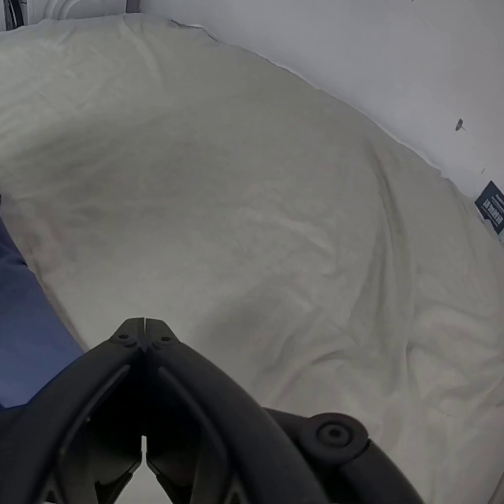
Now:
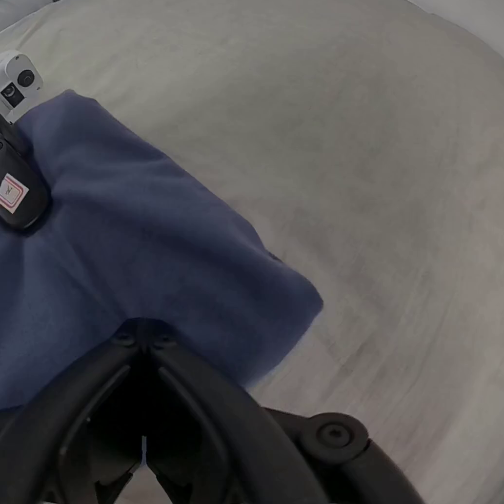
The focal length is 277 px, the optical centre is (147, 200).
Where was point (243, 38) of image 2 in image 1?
[94, 105]
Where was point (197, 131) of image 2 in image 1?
[27, 163]
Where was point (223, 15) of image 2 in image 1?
[98, 83]
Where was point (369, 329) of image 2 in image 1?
[62, 268]
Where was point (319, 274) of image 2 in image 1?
[47, 238]
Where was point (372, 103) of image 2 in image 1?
[145, 158]
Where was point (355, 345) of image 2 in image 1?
[52, 272]
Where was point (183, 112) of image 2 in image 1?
[26, 151]
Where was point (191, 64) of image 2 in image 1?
[49, 120]
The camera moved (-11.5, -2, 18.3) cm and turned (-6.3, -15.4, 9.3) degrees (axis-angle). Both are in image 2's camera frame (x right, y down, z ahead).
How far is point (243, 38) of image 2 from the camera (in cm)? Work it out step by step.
Same point in image 1: (94, 105)
Lens distortion: too large to triangulate
Depth by eye ≈ 28.6 cm
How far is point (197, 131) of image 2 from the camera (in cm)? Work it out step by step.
Same point in image 1: (27, 163)
Lens distortion: too large to triangulate
Depth by eye ≈ 20.7 cm
